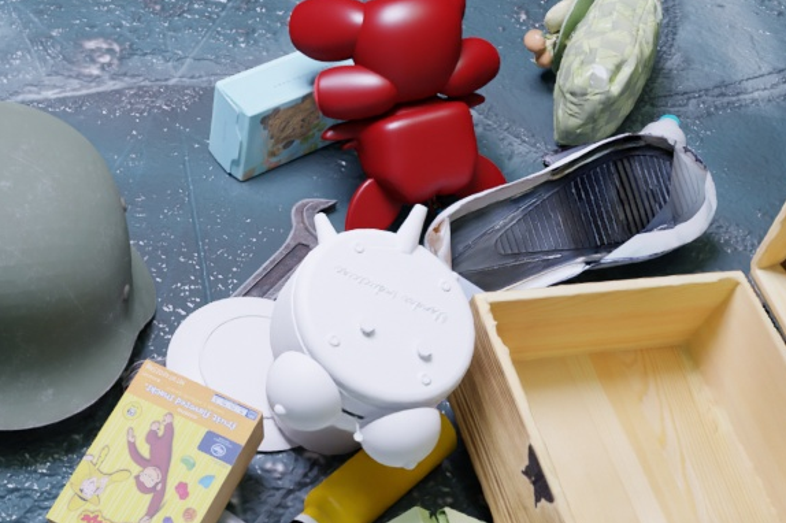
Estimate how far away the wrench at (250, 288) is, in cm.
97.2
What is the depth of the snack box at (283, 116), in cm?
108.4
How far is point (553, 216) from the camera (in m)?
1.005
